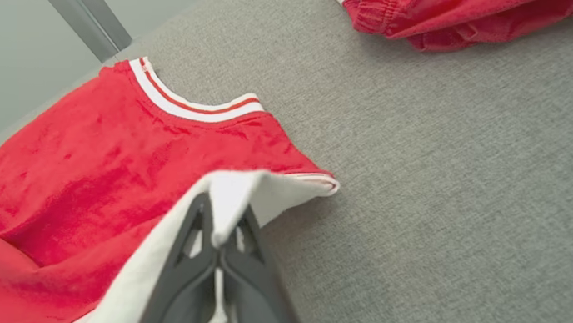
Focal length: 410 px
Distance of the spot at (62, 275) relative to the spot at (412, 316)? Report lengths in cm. about 16.4 centimeters
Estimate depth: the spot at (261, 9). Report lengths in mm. about 335 millimeters
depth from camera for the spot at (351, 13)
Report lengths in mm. about 273 millimeters
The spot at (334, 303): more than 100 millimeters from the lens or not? yes
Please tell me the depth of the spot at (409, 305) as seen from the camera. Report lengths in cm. about 17.1 centimeters
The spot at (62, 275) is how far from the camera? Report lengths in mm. about 192 millimeters
